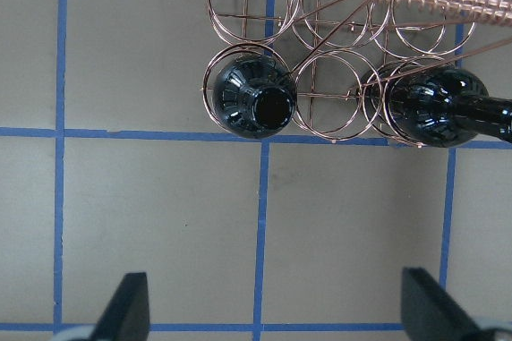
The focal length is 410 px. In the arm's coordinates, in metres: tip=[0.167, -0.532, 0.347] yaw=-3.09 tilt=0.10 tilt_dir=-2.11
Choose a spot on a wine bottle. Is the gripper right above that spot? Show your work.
Wine bottle: pixel (243, 80)
Spot straight below the gripper: (235, 172)
Error right in the picture: about 0.001 m
Error up in the picture: about 0.093 m
Picture right, in the arm's axes = (cos(yaw), sin(yaw)) = (cos(-3.09), sin(-3.09)) = (-0.999, -0.052)
Picture up, in the arm's axes = (-sin(yaw), cos(yaw)) = (0.052, -0.999)
Move = error right * picture right + error up * picture up = 0.001 * (-0.999, -0.052) + 0.093 * (0.052, -0.999) = (0.004, -0.093) m
Goal = tip + move = (0.167, -0.532) + (0.004, -0.093) = (0.171, -0.625) m
Distance to move = sqrt(0.004^2 + (-0.093)^2) = 0.093 m
Lined up (within 0.02 m)? 0.093 >= 0.02, so no
